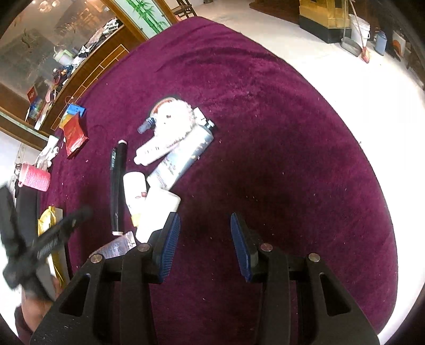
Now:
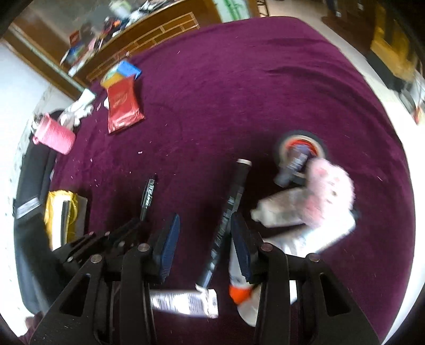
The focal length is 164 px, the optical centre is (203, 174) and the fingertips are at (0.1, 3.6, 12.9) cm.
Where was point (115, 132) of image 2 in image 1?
[73, 155]
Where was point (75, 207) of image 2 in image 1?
[54, 215]
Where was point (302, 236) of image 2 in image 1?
[168, 160]
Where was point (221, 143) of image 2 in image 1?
[125, 131]
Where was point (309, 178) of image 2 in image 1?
[154, 119]
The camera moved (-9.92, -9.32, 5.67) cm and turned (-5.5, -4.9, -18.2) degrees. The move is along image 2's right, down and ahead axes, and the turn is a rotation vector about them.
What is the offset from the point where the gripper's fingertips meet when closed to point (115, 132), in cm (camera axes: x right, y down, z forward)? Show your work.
Same point in image 1: (73, 155)
Lens distortion: too large to triangulate
Estimated depth ≈ 27.9 cm
Right of the camera ≈ -17.0 cm
Down from the camera ≈ -8.0 cm
From the fingertips = (right, down, depth) − fingertips = (-17.0, -8.0, 27.9) − (0.1, 3.6, 12.9) = (-17.1, -11.6, 15.0) cm
Would the fingertips close on that exact spot? no
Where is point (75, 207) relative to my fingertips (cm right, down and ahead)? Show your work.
Same point in image 1: (54, 215)
Lens distortion: too large to triangulate
Estimated depth ≈ 22.1 cm
Right of the camera ≈ -22.7 cm
Down from the camera ≈ 5.9 cm
From the fingertips = (right, down, depth) − fingertips = (-22.7, 5.9, 22.1) − (0.1, 3.6, 12.9) = (-22.8, 2.3, 9.2) cm
Would the fingertips close on that exact spot? no
